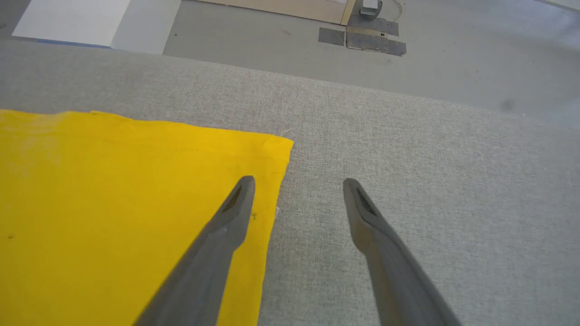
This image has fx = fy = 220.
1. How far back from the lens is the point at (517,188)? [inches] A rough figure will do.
Approximately 7 inches
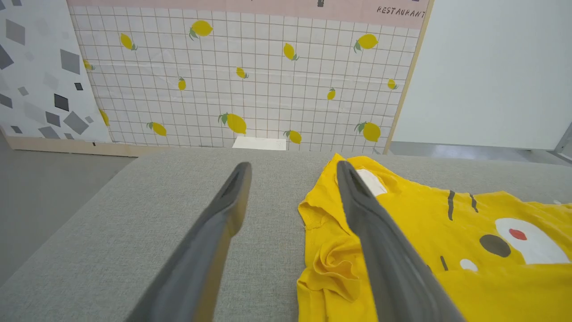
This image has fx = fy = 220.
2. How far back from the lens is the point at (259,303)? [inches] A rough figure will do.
Approximately 8 inches
